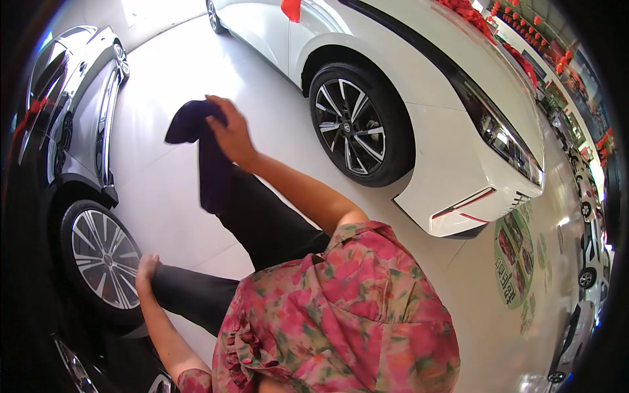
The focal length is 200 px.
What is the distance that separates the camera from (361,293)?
8.00 inches

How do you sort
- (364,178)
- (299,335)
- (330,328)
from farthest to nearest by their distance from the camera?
1. (364,178)
2. (299,335)
3. (330,328)

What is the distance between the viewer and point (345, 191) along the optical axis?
124.4 cm

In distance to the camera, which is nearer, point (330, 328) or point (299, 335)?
point (330, 328)

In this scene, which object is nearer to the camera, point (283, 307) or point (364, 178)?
point (283, 307)

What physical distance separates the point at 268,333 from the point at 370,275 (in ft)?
0.50

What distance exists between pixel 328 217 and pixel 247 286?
0.22 metres

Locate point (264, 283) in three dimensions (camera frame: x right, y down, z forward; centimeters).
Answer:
(-7.5, 13.5, 30.0)

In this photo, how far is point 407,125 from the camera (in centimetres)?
54.5

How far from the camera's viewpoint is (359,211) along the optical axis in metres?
0.39

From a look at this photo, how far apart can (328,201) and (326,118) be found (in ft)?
2.46

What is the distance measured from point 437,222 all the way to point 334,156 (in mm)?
640

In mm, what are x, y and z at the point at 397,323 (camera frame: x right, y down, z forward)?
(83, 120, 156)

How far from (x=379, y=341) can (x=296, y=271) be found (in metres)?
0.18

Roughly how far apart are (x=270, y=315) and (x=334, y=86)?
2.776 feet

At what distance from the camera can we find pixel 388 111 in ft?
1.96

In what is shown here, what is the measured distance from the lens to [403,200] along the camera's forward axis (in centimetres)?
78.0

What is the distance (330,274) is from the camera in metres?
0.27

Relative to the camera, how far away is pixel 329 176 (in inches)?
51.12

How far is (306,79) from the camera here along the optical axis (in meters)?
0.90

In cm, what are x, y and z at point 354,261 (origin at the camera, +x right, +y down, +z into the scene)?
(5.9, 8.5, 26.9)

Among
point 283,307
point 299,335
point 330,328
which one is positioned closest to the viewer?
point 330,328
